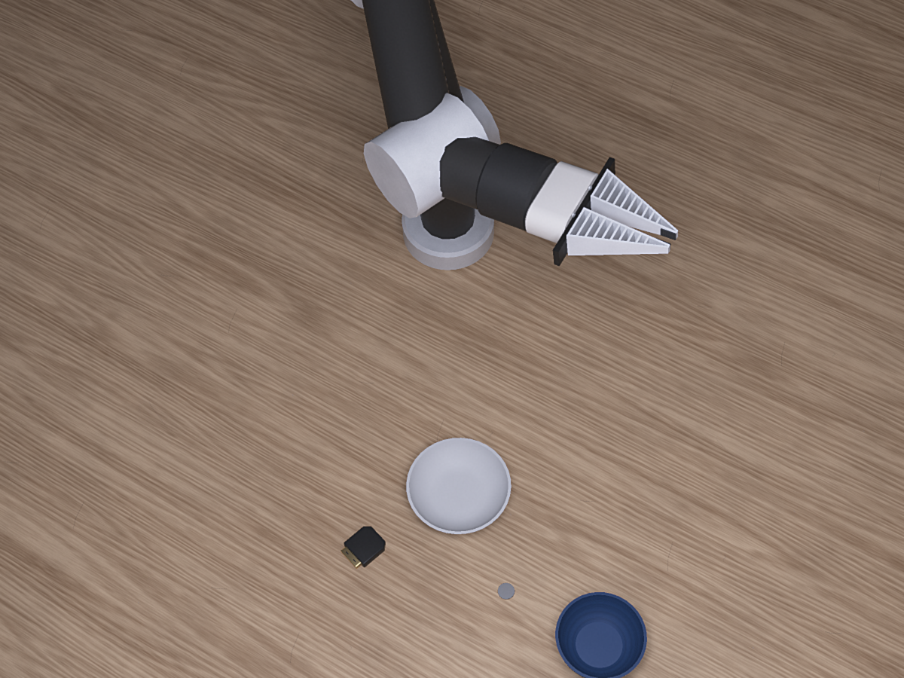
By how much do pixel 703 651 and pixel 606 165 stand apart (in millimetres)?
513

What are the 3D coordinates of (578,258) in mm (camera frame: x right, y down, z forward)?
(152, -97, 1653)

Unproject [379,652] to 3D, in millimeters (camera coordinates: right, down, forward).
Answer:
(-75, 323, 1415)

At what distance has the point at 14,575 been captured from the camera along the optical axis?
4.812 feet

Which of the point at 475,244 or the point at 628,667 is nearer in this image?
the point at 628,667

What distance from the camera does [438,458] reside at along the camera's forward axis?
151.0 centimetres

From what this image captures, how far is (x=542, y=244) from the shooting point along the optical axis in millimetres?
1664

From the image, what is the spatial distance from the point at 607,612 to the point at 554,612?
56 mm

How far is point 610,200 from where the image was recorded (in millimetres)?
1251

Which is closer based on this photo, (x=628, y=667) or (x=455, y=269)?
(x=628, y=667)

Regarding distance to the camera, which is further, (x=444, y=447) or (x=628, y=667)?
(x=444, y=447)

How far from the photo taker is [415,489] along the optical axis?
4.885 feet

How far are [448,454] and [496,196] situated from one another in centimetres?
36.6

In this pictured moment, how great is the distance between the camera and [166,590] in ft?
4.770

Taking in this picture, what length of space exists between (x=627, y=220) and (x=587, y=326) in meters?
0.368

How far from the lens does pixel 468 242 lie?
162.5 cm

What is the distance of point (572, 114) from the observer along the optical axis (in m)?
1.762

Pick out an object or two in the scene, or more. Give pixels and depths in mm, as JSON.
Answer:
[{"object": "plug", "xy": [363, 547], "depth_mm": 1462}]
